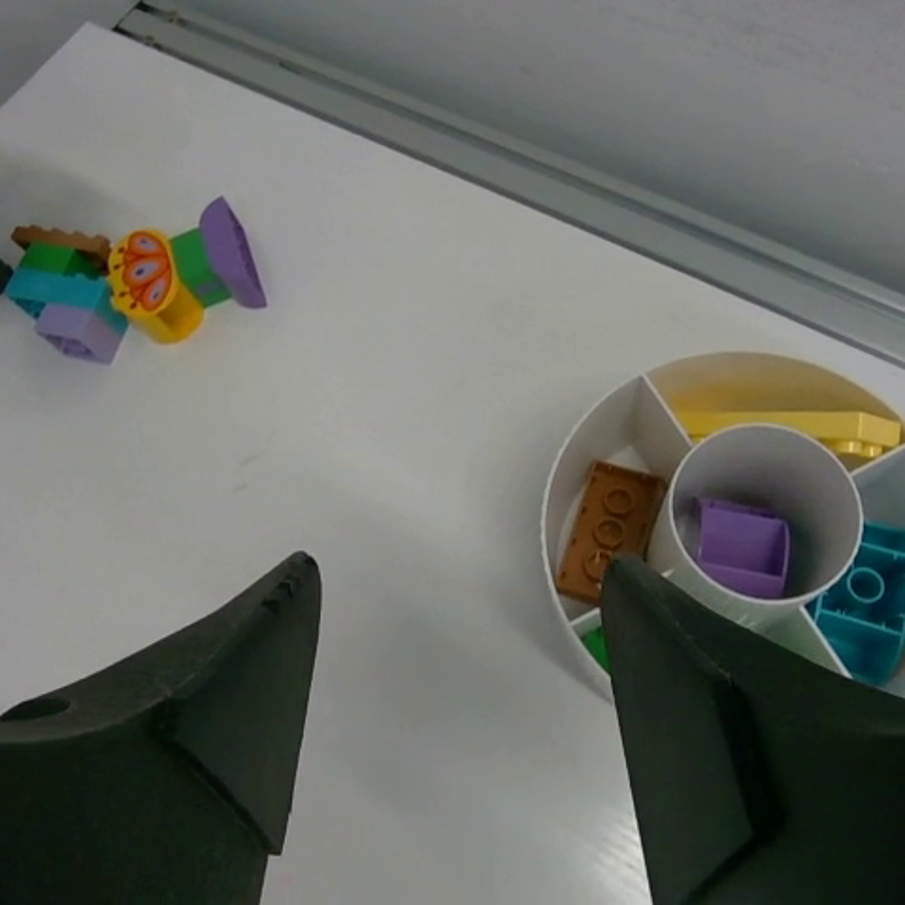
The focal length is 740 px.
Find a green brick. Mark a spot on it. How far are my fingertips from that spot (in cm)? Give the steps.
Where the fingertips would meet: at (459, 574), depth ~ 14.9 cm
Green brick: at (193, 268), depth ~ 42.2 cm
Ahead = object depth - fingertip depth = 42.2 - 14.9 = 27.3 cm
Right of the fingertips ~ -15.6 cm
Down from the fingertips ~ -13.1 cm
Total distance = sqrt(ahead**2 + right**2 + down**2) = sqrt(27.3**2 + (-15.6)**2 + (-13.1)**2) = 34.1 cm
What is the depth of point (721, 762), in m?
0.08
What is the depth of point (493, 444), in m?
0.39
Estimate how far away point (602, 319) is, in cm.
41.1
